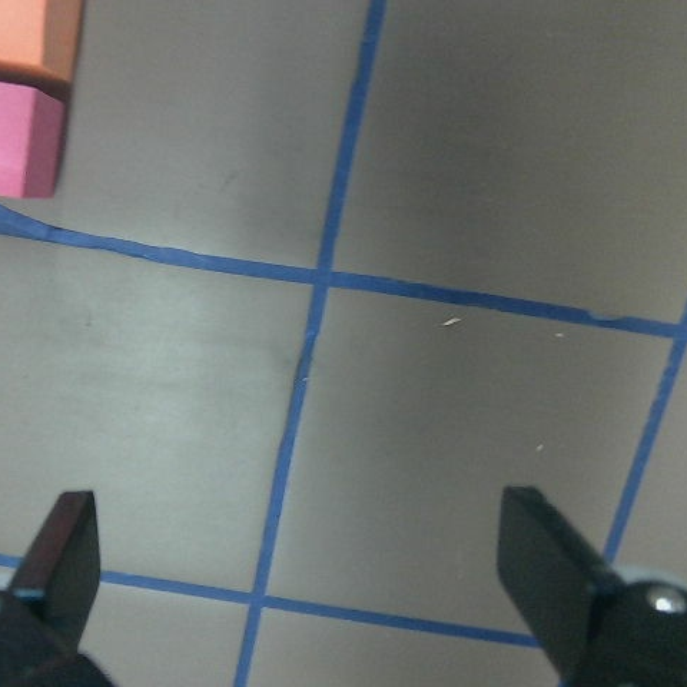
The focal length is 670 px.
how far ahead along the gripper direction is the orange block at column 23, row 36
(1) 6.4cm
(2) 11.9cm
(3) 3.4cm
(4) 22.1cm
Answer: 4
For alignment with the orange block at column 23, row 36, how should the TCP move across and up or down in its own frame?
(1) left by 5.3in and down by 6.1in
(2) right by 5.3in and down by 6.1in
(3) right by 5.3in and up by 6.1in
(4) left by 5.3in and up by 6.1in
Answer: 4
